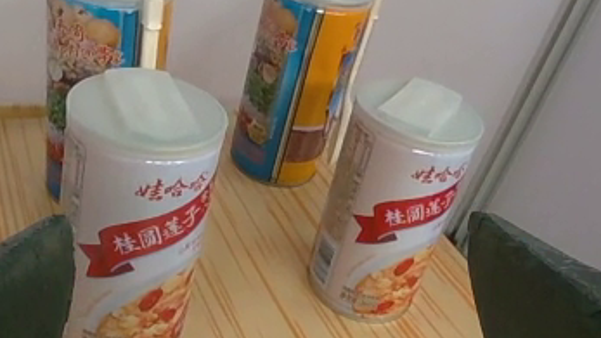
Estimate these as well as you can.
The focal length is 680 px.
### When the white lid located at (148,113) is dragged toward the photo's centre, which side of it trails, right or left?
left

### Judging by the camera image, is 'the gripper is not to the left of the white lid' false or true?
true

